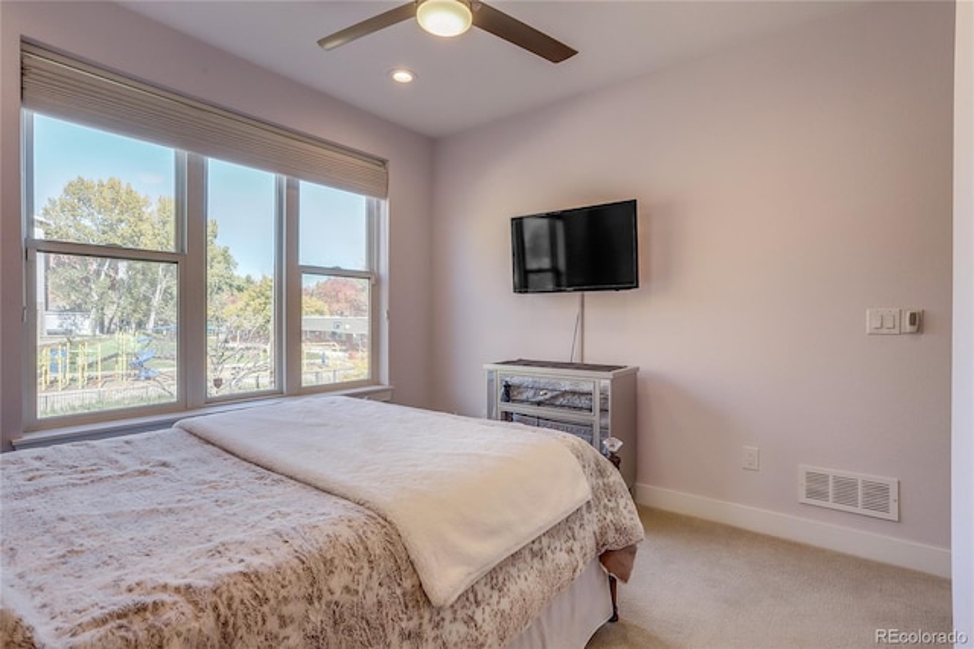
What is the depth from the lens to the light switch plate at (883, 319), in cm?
231.8
